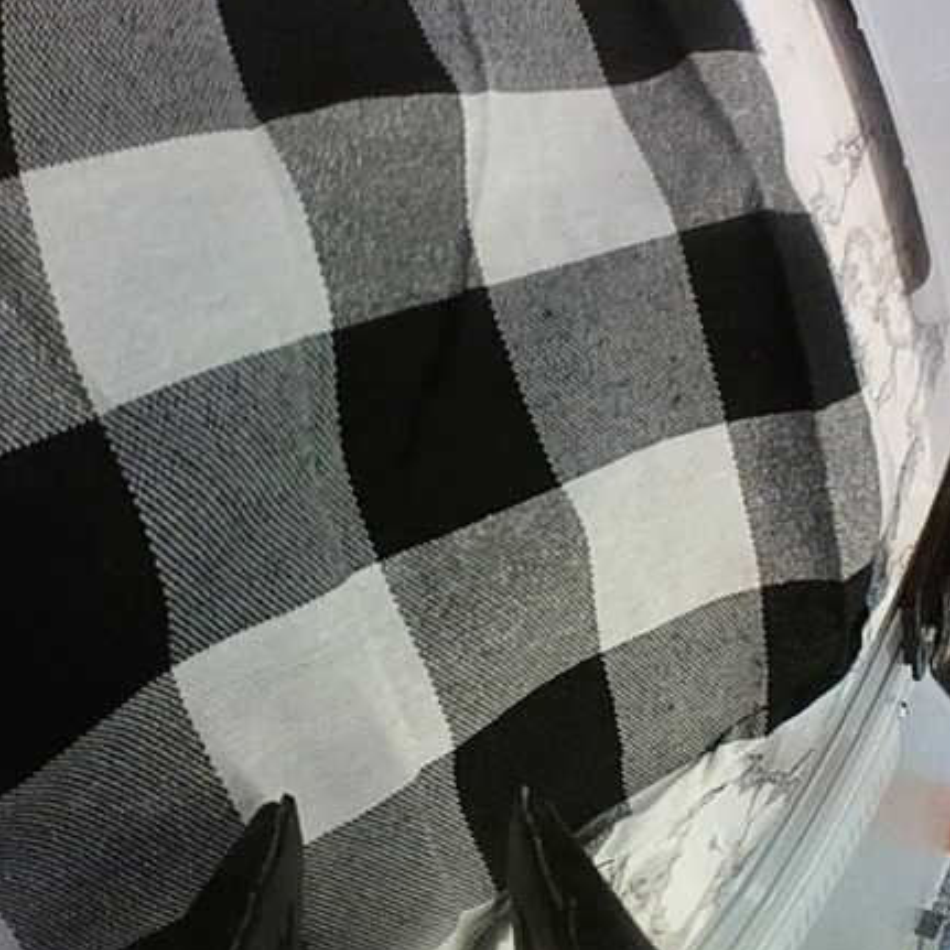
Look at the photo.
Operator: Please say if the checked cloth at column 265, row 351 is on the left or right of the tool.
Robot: The checked cloth at column 265, row 351? left.
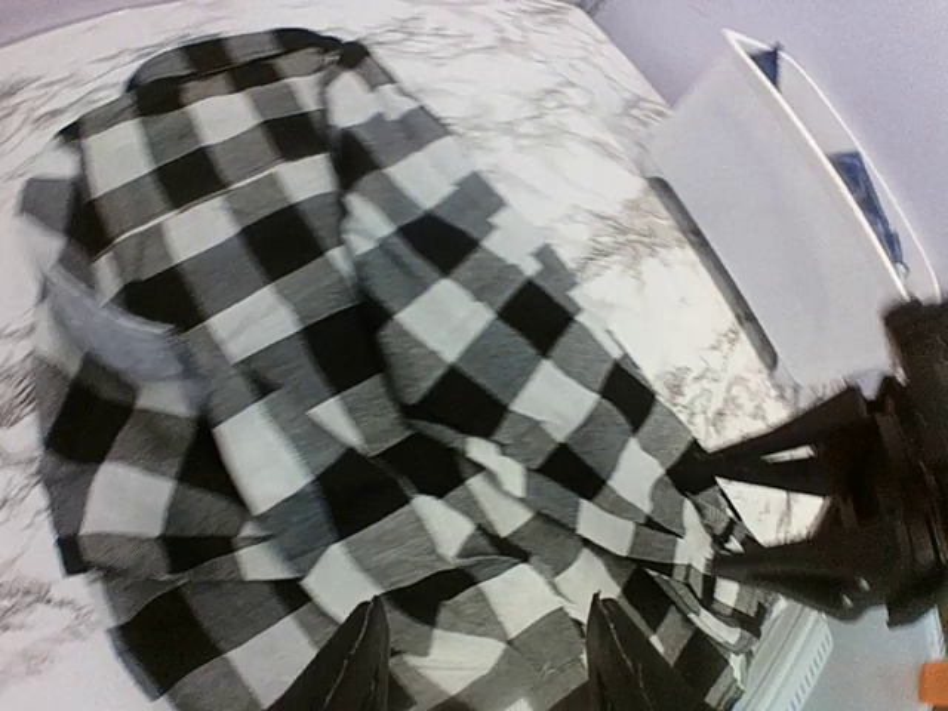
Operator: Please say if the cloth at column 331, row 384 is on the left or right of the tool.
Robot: The cloth at column 331, row 384? left.
